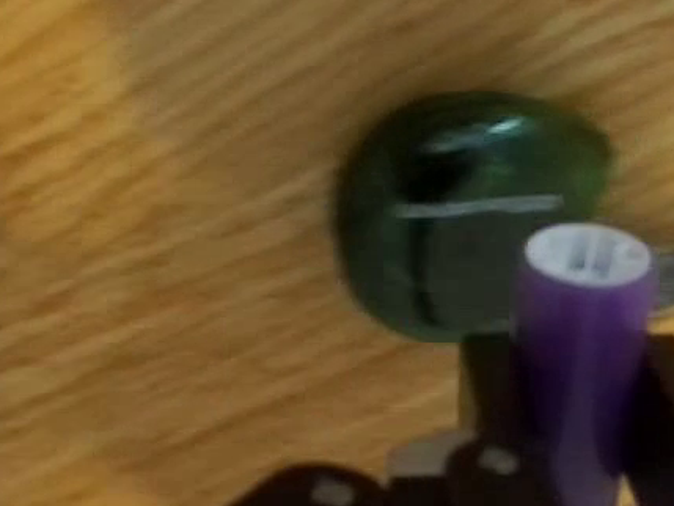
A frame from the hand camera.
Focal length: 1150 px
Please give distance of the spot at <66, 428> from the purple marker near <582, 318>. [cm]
roughly 15 centimeters

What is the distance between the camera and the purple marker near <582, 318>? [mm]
roughly 155 millimeters

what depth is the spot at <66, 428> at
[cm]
roughly 27 centimeters

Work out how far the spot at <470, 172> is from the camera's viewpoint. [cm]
roughly 21 centimeters

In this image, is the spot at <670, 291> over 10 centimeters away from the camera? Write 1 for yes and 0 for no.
1

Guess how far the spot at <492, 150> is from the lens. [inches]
roughly 8 inches

